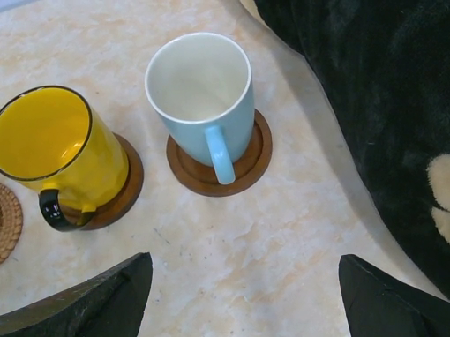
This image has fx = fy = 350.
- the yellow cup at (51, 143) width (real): 7.8 cm.
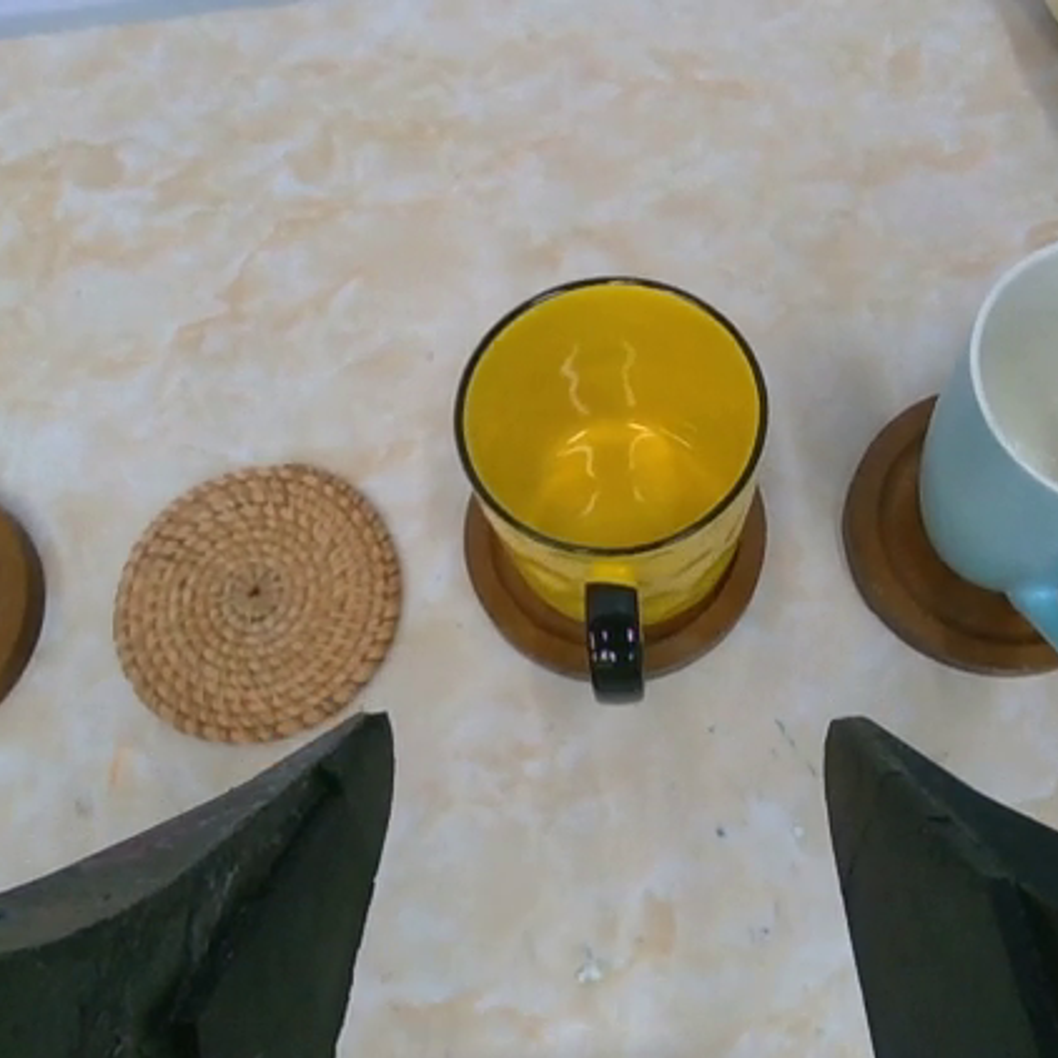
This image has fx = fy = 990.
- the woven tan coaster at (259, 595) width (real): 10.8 cm.
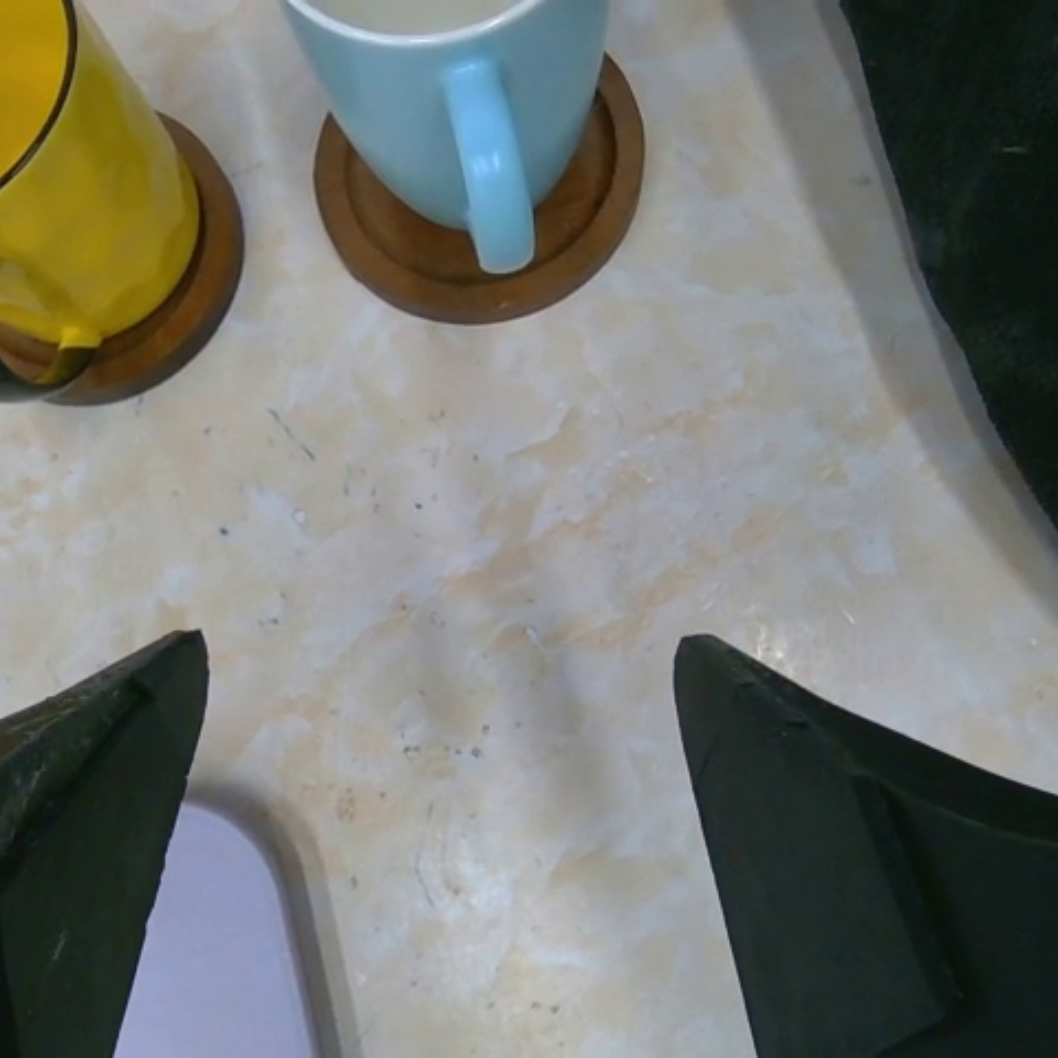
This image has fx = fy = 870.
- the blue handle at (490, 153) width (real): 1.2 cm.
